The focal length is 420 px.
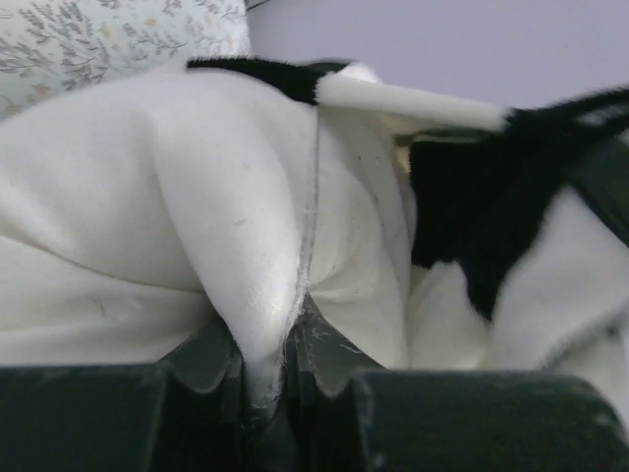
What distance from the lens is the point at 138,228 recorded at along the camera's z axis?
0.111 meters

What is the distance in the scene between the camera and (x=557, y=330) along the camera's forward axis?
11.9 centimetres

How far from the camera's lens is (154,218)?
0.110m

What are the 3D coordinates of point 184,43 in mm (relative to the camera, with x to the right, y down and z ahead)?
(-191, -282, 605)

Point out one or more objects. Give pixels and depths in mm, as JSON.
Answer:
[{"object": "pillow", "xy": [38, 226], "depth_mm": 109}]

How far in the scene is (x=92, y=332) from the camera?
0.367ft

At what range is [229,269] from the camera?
9.7 cm

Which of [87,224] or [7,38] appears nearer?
[87,224]

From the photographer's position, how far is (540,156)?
0.446 feet

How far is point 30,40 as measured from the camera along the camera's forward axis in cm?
38.9

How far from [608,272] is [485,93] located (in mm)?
654

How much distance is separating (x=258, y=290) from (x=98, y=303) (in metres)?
0.050

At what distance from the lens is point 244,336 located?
3.58 inches

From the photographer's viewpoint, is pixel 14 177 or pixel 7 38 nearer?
pixel 14 177

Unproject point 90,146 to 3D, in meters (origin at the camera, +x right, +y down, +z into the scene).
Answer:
(-0.063, -0.025, 0.114)

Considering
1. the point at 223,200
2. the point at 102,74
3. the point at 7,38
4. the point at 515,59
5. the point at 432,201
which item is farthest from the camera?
the point at 515,59

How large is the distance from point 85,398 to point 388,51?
2.629ft
